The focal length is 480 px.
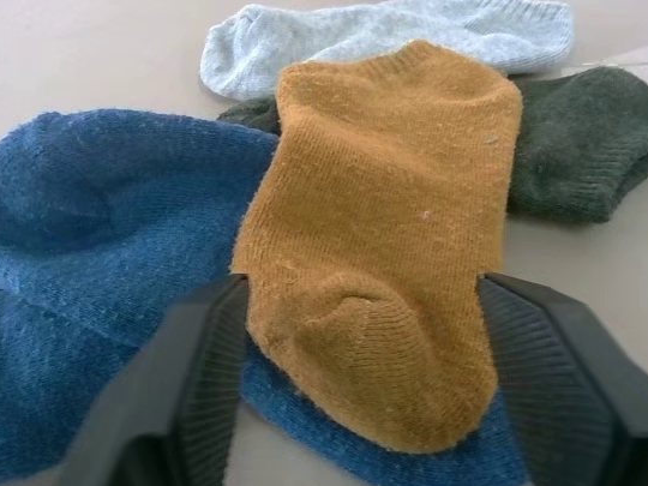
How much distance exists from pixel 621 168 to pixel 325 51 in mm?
140

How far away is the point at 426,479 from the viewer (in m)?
0.107

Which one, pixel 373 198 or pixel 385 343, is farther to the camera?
pixel 373 198

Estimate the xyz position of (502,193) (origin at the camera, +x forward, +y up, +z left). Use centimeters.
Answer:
(14.8, 1.5, -5.6)

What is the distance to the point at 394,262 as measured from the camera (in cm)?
12.6

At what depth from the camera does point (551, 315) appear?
7.7cm

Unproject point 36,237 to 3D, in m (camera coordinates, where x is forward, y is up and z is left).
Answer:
(0.134, 0.002, 0.083)

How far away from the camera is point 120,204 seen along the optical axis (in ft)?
0.452

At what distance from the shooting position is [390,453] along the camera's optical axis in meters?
0.110

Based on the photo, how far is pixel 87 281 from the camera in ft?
0.407

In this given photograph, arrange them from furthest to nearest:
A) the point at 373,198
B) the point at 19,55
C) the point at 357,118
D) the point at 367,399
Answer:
the point at 19,55
the point at 357,118
the point at 373,198
the point at 367,399

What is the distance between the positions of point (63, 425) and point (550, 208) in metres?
0.159

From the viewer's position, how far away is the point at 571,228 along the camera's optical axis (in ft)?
0.535

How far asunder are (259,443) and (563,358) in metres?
0.083

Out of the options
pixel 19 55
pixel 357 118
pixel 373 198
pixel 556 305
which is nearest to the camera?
pixel 556 305

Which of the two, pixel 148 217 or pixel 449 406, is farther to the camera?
pixel 148 217

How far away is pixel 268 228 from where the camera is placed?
126 mm

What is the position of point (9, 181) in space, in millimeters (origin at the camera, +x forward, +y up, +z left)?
(128, 17, 87)

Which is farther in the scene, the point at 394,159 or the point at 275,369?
the point at 394,159

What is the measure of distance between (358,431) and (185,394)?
2.24 inches

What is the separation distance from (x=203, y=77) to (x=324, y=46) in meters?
0.066

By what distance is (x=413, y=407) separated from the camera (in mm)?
107

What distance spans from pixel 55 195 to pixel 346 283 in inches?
3.38
